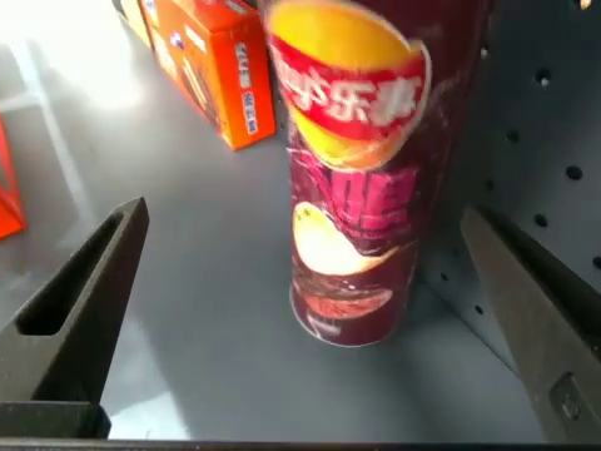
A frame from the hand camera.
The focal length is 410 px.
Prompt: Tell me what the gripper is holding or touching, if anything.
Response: The gripper's jaws are open and don't appear to be holding anything.

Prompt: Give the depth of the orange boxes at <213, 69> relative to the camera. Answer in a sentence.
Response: The orange boxes at <213, 69> are at a depth of 0.284 m.

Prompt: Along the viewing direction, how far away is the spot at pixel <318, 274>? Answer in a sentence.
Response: The photo places the spot at pixel <318, 274> at a depth of 0.191 m.

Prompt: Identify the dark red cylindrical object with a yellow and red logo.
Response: It is a can of Lay's potato chips.

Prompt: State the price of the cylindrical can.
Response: Can't tell from the photo.

